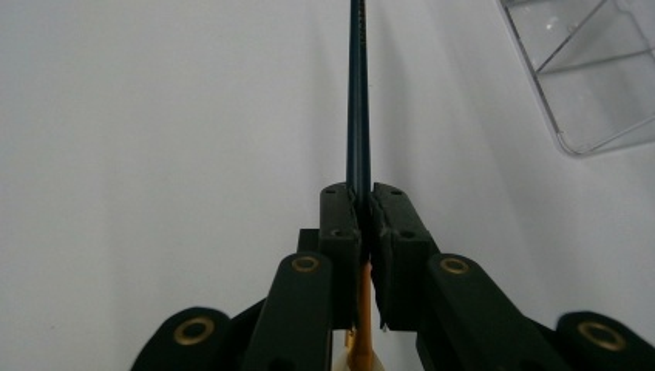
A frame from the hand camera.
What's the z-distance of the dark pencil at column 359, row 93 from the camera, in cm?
9.7 centimeters

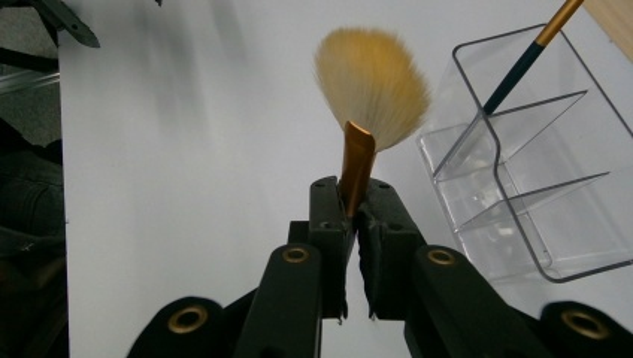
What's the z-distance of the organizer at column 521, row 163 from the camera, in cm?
23.9 centimeters

